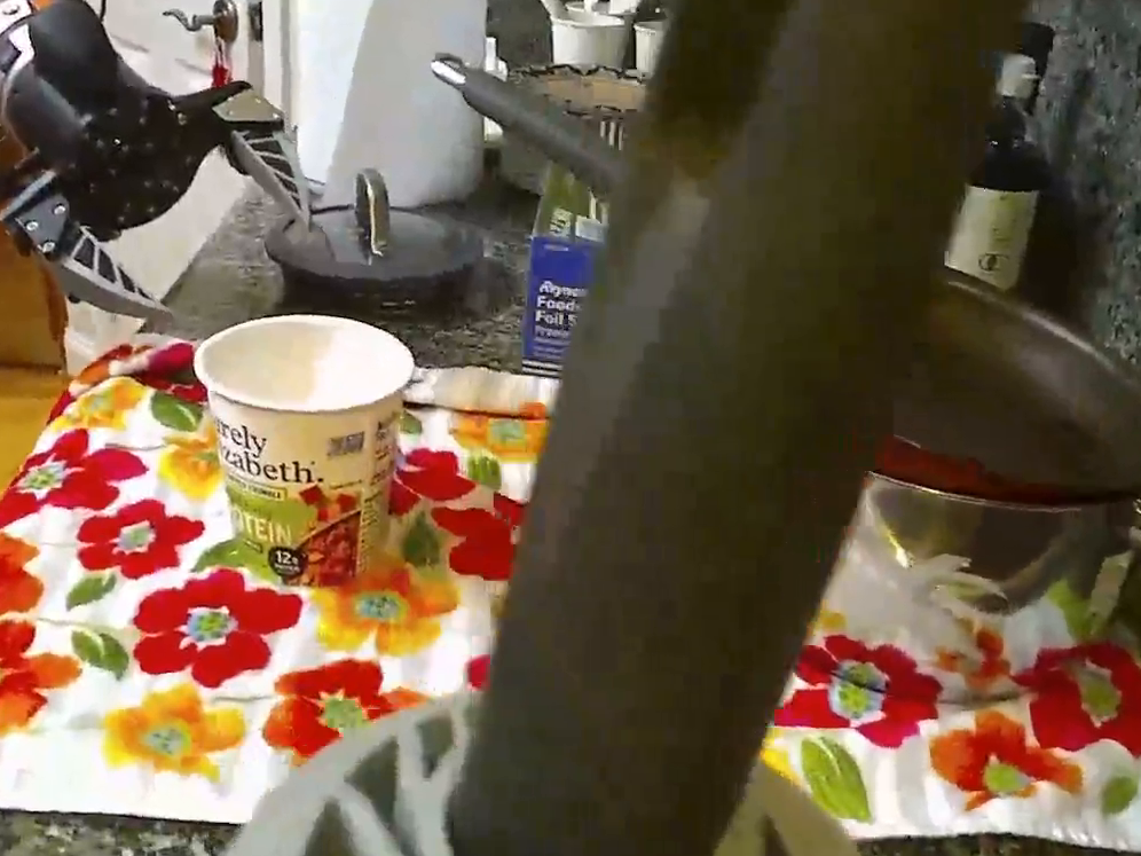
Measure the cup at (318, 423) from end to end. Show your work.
Real span ≈ 12.1 cm
Opposite edges: (292, 315), (356, 578)
Span in pixels = √((356 - 292)² + (578 - 315)²) = 271 px
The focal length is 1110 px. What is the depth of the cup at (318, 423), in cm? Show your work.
Distance from the camera = focal length × real span / span in pixels = 1110 × 12.1 / 271 = 49.6 cm
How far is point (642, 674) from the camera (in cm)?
7.5
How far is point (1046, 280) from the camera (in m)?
0.776
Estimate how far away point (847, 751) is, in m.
0.400
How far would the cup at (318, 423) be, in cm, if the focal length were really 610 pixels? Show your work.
Distance from the camera = focal length × real span / span in pixels = 610 × 12.1 / 271 = 27.2 cm
